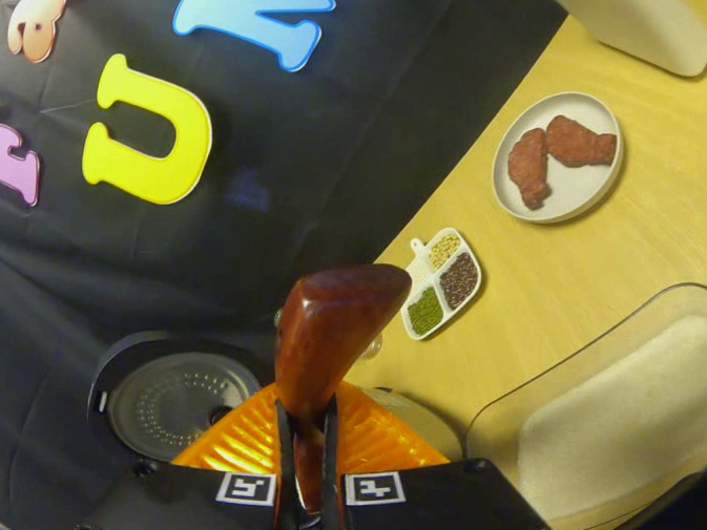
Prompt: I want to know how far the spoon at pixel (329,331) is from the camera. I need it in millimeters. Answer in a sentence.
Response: The spoon at pixel (329,331) is at a depth of 86 mm.

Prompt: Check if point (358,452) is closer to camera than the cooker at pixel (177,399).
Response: Yep.

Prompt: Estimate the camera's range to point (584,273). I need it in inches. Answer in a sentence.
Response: Relative to the camera, point (584,273) sits at a depth of 12.3 in.

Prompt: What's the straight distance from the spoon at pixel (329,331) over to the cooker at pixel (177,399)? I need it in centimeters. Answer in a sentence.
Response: The distance separating the spoon at pixel (329,331) and the cooker at pixel (177,399) is roughly 33.3 cm.

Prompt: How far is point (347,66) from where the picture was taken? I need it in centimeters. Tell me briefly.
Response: The depth of point (347,66) is 49.9 cm.

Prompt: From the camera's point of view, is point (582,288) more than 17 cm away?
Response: Yep.

